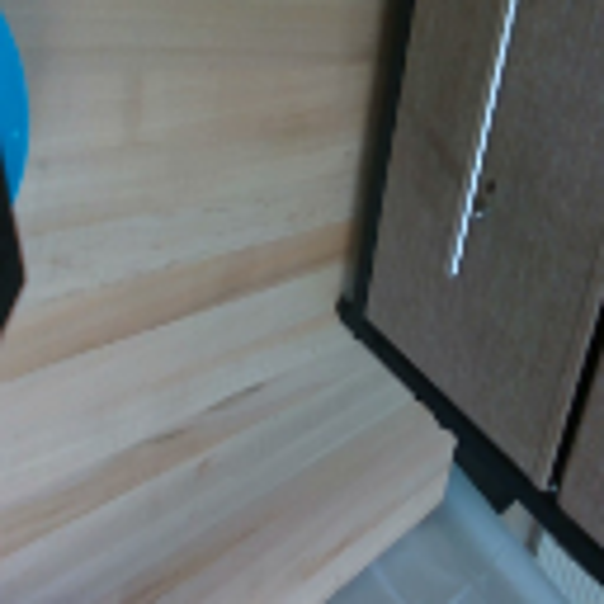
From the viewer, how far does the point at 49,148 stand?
35.1 centimetres

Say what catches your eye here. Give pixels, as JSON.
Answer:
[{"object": "silver bar handle", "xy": [483, 120]}]

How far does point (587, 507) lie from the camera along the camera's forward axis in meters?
0.447

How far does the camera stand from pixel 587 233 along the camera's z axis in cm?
42.0

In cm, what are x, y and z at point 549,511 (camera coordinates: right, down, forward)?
(19.5, 12.5, 46.5)

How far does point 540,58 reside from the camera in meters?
0.430

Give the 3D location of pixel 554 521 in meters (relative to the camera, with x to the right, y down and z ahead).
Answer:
(0.197, 0.130, 0.461)

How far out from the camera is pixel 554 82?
1.394 ft

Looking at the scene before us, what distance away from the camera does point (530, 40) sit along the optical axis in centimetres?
43.3

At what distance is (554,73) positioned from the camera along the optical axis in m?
0.424

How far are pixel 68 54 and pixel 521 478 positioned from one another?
0.407m

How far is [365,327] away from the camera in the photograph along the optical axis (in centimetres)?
61.0
